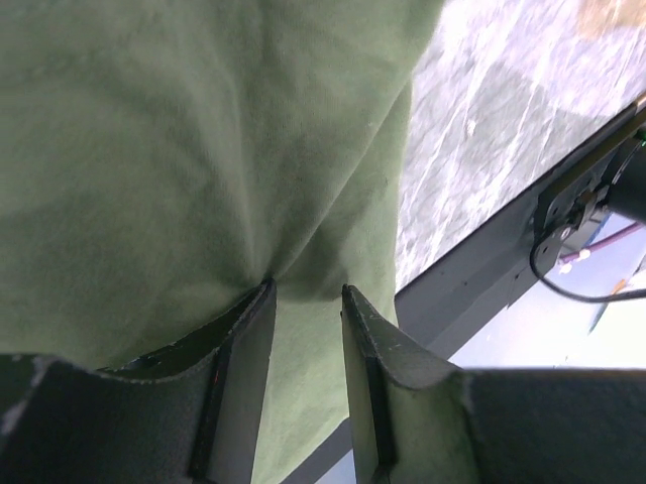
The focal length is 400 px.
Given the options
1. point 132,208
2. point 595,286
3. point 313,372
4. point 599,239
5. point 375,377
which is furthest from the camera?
point 595,286

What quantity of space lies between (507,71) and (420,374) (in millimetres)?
163

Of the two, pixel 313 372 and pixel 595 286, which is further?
pixel 595 286

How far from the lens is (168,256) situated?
11.6 cm

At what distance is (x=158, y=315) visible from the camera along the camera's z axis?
4.74 inches

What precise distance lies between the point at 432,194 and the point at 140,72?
140mm

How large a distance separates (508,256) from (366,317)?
0.214 meters

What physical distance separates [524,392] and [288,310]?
12.9 centimetres

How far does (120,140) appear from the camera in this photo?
0.310 feet

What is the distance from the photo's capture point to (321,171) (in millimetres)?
135

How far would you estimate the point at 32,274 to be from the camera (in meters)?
0.098

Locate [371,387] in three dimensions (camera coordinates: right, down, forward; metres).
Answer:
(0.008, 0.023, 0.063)

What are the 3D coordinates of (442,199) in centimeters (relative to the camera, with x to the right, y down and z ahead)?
(6.1, -2.3, 19.8)

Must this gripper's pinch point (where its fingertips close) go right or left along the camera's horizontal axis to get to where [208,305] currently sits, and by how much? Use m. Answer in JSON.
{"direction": "left", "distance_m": 0.031}

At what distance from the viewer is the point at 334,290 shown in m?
0.165

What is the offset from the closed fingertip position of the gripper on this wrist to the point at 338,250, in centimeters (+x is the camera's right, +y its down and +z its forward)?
(1.3, -1.5, 0.8)

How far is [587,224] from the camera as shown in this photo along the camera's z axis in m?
0.349

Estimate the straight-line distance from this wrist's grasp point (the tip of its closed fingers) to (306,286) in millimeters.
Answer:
8

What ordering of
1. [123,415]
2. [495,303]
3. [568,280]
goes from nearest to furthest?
[123,415], [495,303], [568,280]

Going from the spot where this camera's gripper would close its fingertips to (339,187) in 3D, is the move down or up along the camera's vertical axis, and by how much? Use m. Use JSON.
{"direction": "up", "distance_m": 0.039}

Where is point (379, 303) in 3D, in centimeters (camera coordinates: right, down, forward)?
(2.7, 2.8, 18.7)

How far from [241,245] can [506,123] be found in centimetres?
15.1

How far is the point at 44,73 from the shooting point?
0.077 metres

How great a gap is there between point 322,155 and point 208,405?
8.7 cm

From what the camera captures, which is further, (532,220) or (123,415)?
(532,220)

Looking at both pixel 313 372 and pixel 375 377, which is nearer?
pixel 375 377

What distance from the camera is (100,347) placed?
11.4 cm
